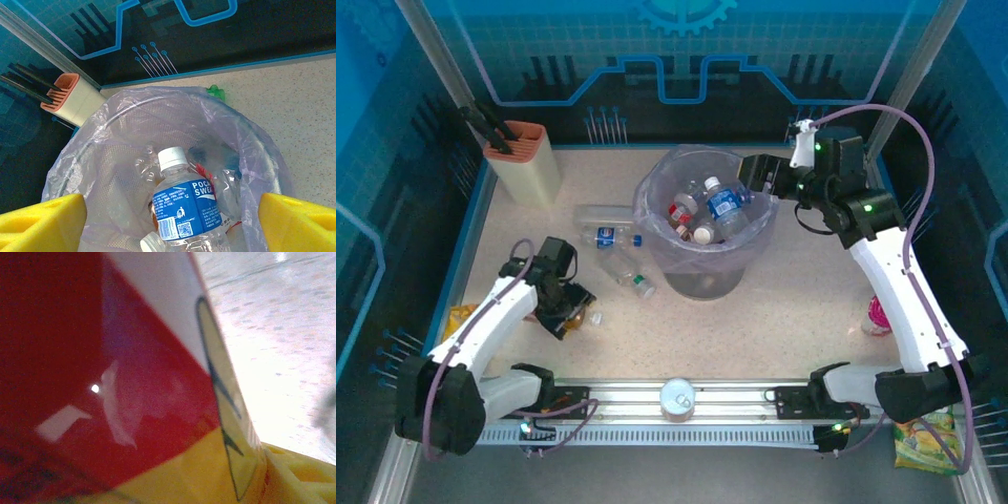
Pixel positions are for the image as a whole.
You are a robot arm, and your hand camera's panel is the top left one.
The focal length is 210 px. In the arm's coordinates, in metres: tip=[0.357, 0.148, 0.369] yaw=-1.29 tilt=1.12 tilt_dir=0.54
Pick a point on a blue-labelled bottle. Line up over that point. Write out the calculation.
Blue-labelled bottle: at (183, 207)
Where the gripper would land: (269, 248)
Error right in the picture ≈ -0.036 m
Error up in the picture ≈ 0.021 m
Picture right, in the arm's axes = (cos(yaw), sin(yaw)) = (cos(-1.29), sin(-1.29)) = (0.277, -0.961)
Picture up, in the arm's axes = (-sin(yaw), cos(yaw)) = (0.961, 0.277)
Move = error right * picture right + error up * picture up = -0.036 * (0.277, -0.961) + 0.021 * (0.961, 0.277) = (0.010, 0.040) m
New position = tip + move = (0.357, 0.148) + (0.010, 0.040) = (0.367, 0.188) m
Length of the move = sqrt(0.010^2 + 0.040^2) = 0.041 m
Already lined up (within 0.02 m)? 0.041 >= 0.02, so no
